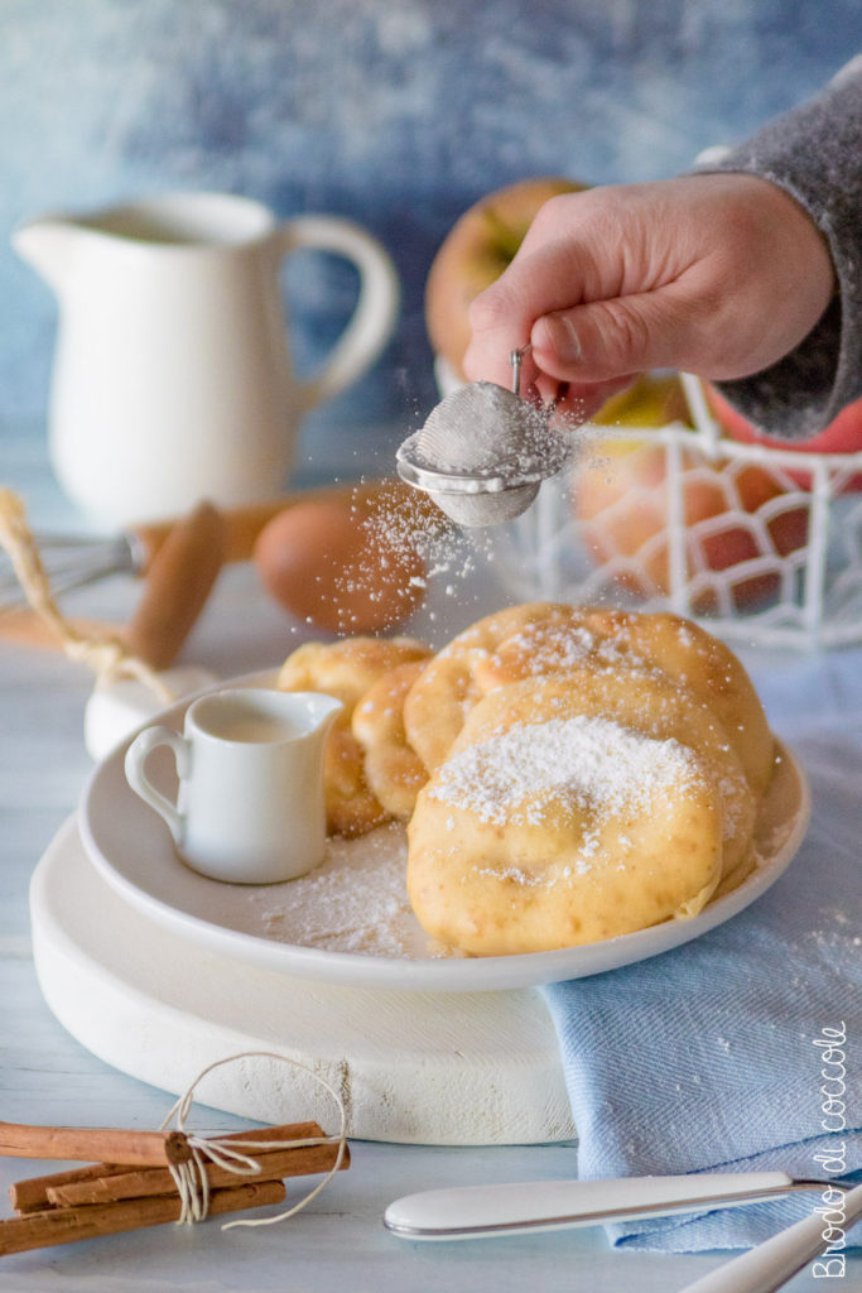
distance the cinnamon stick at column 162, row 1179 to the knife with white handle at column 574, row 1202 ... 9.7 centimetres.
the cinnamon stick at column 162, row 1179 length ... 7.9 centimetres.
